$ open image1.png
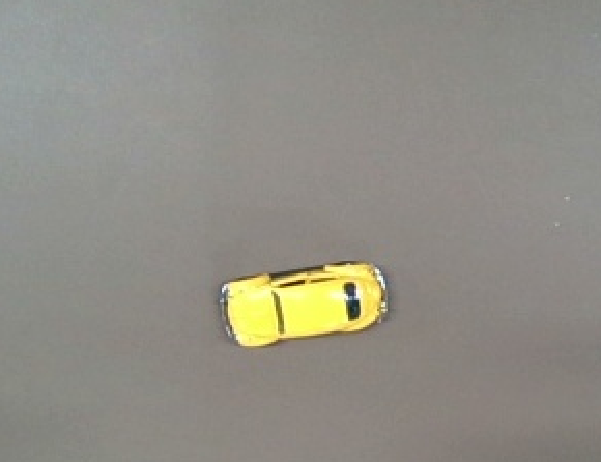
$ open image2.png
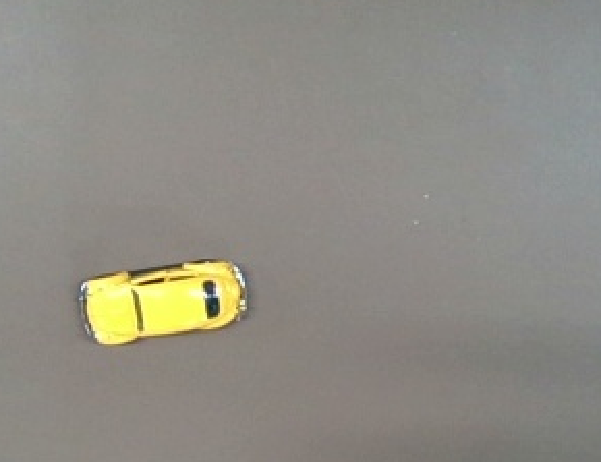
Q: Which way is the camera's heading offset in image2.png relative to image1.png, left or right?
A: Right
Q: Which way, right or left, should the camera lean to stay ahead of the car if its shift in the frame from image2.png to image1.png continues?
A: Right
